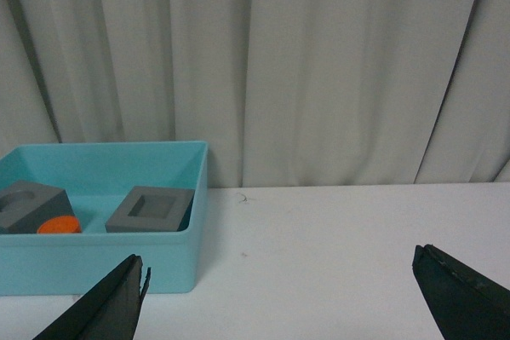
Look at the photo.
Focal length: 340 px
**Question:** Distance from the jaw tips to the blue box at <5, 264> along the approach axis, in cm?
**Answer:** Around 20.6 cm.

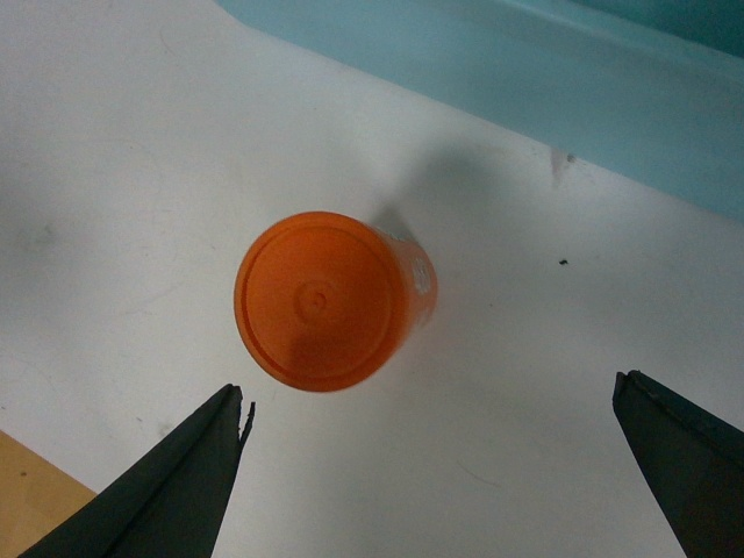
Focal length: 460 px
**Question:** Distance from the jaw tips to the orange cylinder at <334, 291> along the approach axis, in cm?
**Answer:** Around 2.2 cm.

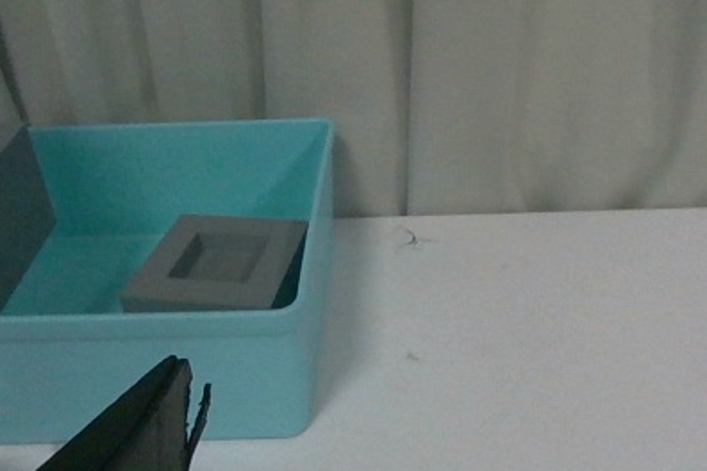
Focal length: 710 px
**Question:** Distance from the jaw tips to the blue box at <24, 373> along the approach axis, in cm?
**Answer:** Around 20.6 cm.

